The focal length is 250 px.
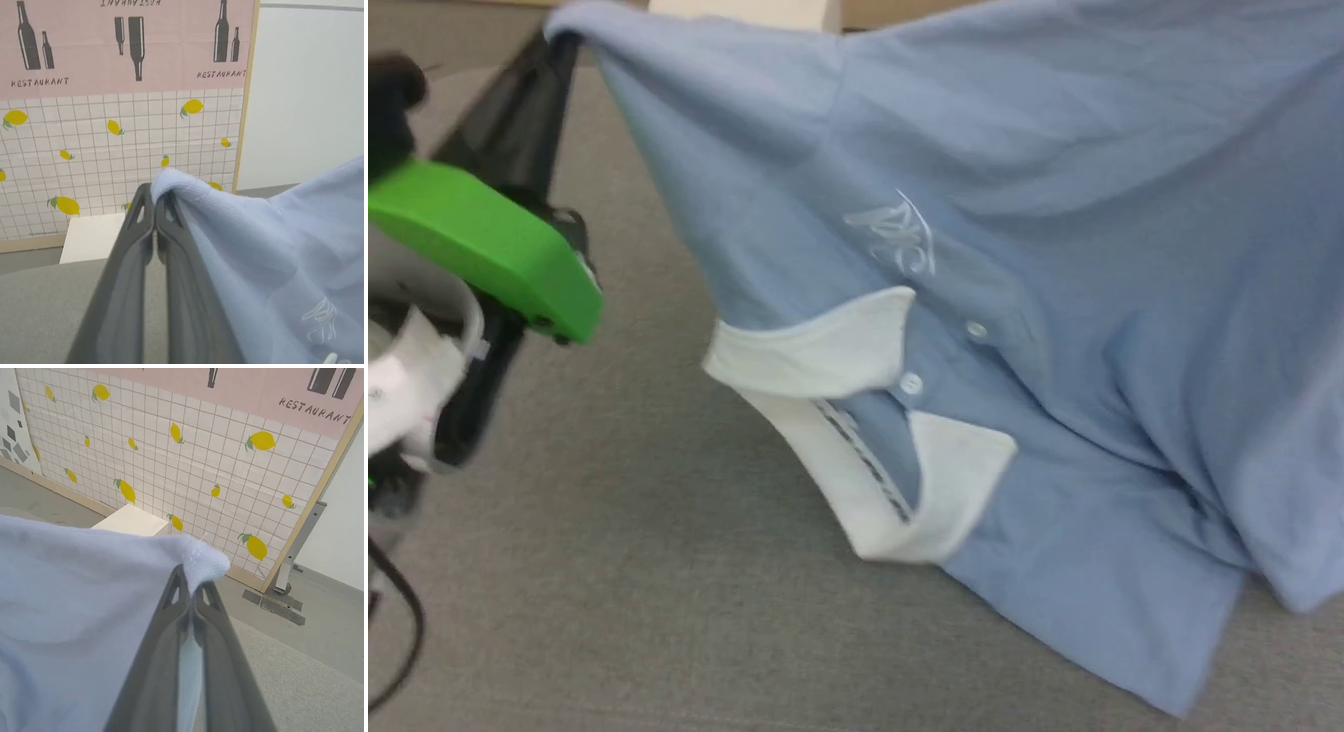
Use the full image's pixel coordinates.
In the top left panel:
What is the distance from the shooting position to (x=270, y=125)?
1.190m

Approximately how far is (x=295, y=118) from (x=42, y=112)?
3.542 feet

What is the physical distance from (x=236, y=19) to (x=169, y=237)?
0.880m

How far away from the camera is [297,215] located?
8.03 inches

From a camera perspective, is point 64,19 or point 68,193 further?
point 68,193

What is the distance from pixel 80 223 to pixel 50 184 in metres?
0.188

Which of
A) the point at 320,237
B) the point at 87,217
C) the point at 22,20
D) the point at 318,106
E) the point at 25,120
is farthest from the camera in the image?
the point at 318,106

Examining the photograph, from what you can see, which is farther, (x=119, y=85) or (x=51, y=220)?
(x=51, y=220)

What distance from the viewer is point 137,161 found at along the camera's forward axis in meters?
0.894

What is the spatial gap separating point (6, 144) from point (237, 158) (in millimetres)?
836

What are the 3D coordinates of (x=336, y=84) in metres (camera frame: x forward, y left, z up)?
(1.190, -0.696, 0.442)

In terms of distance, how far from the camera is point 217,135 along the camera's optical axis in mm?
933

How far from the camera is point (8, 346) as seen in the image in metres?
0.324

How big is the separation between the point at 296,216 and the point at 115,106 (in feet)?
2.322

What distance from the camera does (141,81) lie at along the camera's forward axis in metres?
0.768

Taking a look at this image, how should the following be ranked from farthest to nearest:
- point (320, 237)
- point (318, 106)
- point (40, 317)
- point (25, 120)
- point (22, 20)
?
1. point (318, 106)
2. point (25, 120)
3. point (22, 20)
4. point (40, 317)
5. point (320, 237)

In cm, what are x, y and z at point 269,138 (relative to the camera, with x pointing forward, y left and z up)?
(122.3, -40.6, 20.6)

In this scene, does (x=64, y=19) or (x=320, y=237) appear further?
(x=64, y=19)

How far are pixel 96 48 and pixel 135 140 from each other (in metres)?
0.312

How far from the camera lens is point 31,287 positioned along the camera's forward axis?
41.4 centimetres

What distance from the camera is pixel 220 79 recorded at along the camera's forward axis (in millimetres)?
840

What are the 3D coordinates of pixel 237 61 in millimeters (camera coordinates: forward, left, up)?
(828, -181, 398)

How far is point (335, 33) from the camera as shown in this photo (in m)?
1.076
